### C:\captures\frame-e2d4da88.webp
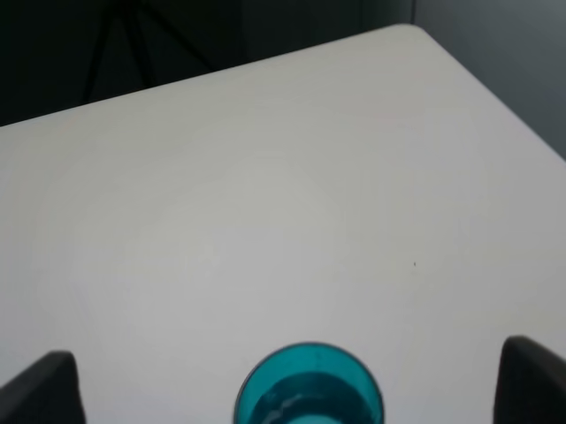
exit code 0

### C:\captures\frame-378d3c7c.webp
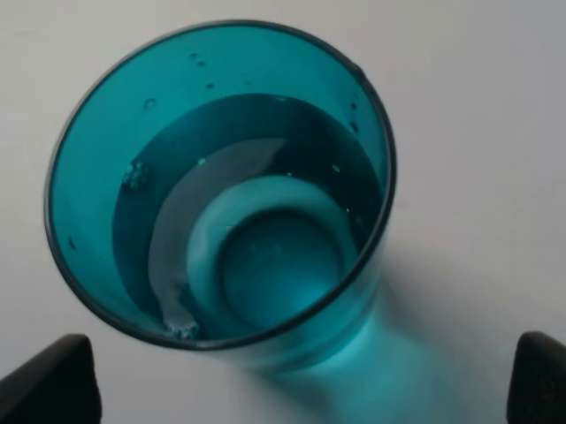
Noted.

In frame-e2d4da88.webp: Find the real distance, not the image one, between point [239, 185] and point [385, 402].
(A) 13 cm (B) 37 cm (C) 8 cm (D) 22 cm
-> D
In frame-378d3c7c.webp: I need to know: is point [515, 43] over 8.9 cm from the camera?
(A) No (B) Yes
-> B
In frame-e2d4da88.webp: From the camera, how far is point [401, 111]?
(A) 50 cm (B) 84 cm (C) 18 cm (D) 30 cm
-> A
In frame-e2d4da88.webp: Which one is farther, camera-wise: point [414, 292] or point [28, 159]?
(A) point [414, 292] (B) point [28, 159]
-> B
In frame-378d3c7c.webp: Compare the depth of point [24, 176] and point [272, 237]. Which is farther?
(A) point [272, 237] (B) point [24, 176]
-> B
